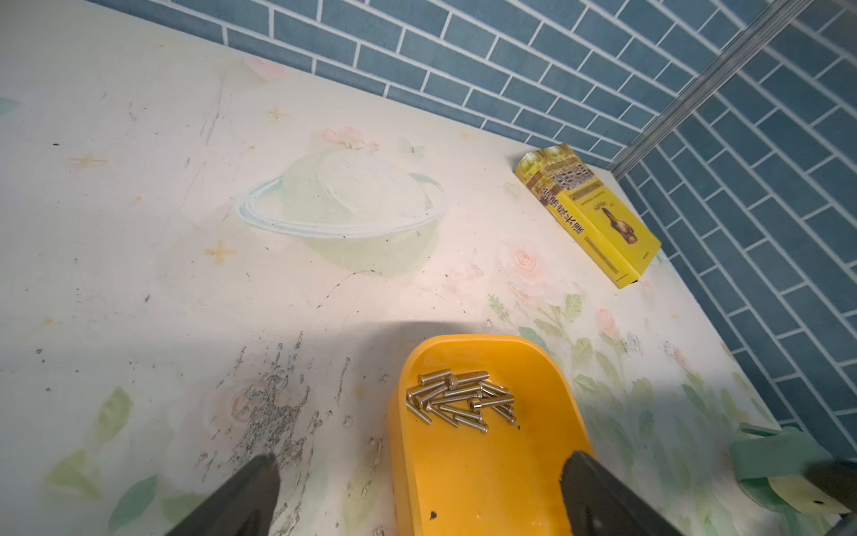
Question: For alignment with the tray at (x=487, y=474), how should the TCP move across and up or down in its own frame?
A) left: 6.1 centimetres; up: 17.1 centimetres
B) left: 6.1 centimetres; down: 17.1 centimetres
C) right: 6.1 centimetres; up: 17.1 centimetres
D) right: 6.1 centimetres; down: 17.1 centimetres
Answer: D

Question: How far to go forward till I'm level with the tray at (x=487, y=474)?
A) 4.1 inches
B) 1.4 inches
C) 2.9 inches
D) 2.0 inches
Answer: A

